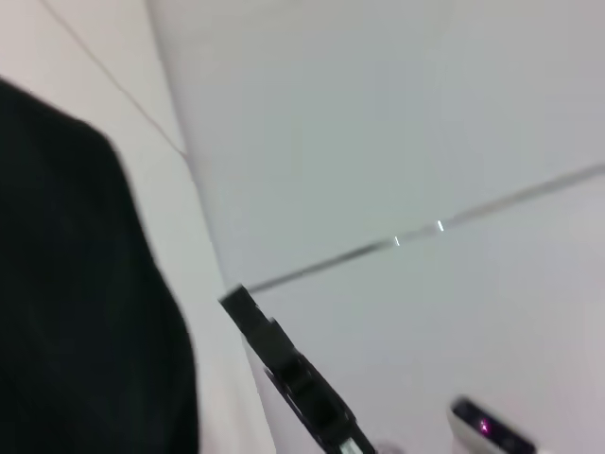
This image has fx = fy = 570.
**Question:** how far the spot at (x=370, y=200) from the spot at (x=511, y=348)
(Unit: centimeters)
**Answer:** That's roughly 23.3 centimeters.

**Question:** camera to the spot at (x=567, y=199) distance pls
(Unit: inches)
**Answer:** The depth is 26.5 inches.

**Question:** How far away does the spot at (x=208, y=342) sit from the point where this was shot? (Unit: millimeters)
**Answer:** I'd say 546 millimeters.

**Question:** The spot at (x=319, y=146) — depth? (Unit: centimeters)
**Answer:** Its depth is about 72.1 centimeters.

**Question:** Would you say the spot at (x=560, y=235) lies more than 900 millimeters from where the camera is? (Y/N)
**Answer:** N.

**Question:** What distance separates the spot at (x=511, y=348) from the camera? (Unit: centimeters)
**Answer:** Around 65.0 centimeters.

